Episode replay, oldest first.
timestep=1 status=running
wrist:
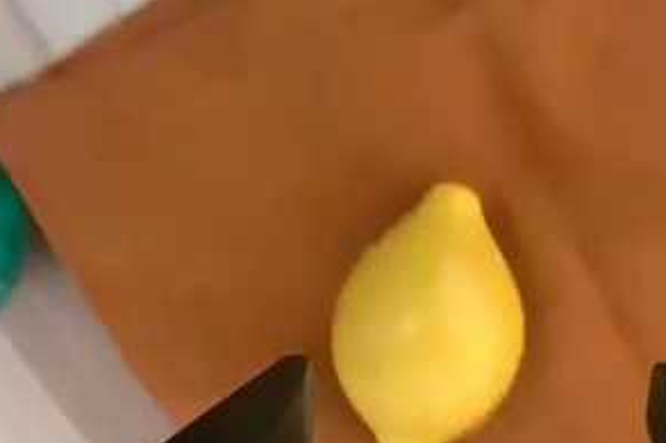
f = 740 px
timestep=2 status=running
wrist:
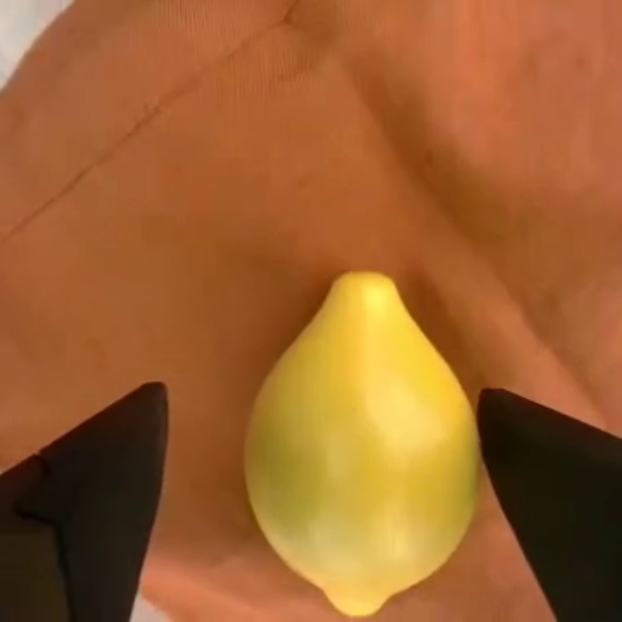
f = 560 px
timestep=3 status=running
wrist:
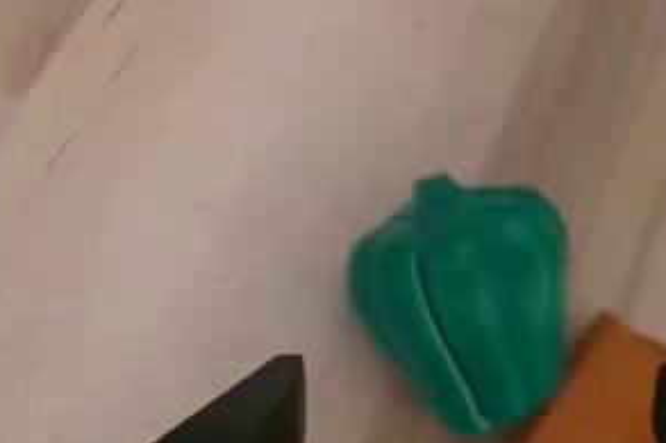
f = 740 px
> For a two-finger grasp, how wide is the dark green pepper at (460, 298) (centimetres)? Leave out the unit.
4.8
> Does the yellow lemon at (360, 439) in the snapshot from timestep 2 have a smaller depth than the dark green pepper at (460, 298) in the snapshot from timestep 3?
yep
